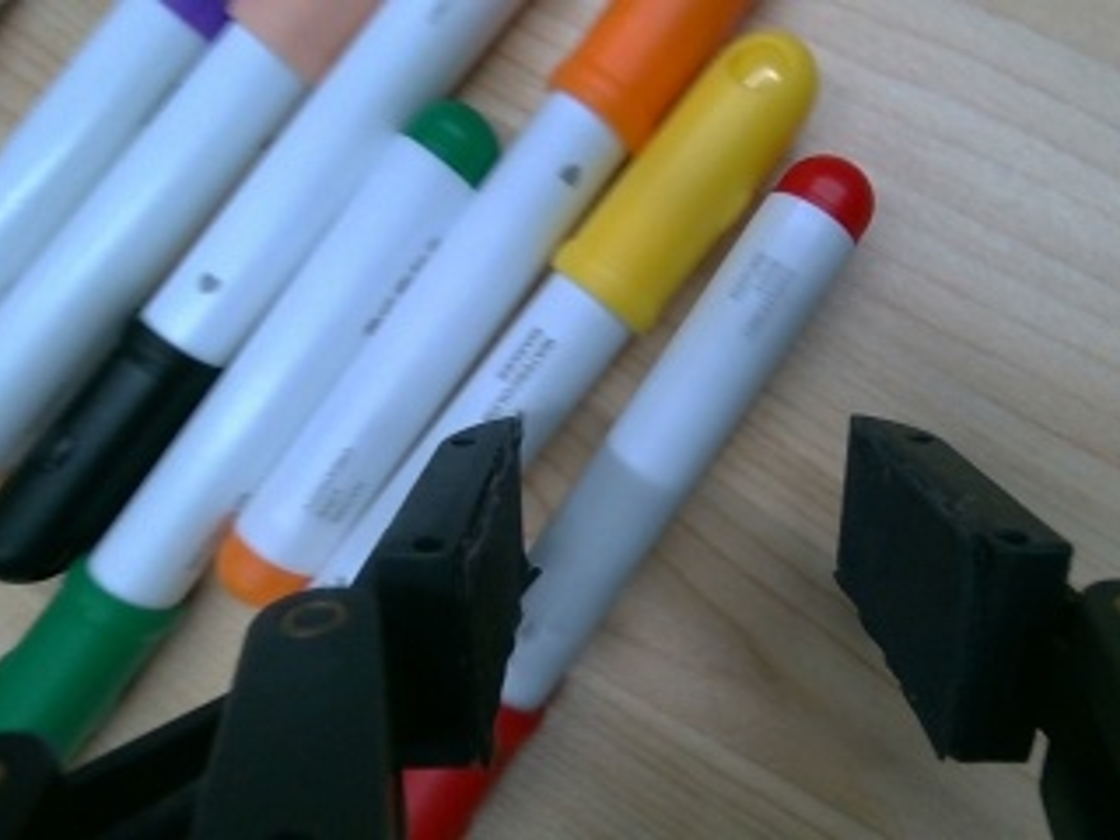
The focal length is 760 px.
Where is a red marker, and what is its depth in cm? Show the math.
Position in the image: (701, 369)
Opposite edges: (586, 470), (668, 525)
Size in pixels = √((668 − 586)² + (525 − 470)²) = 99 px
Physical size ≈ 1.4 cm
Distance from the camera = focal length × physical size ÷ size in pixels = 760 × 1.4 ÷ 99 = 10.7 cm
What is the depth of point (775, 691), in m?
0.12
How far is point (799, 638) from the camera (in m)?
0.12
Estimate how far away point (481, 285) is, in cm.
11.0
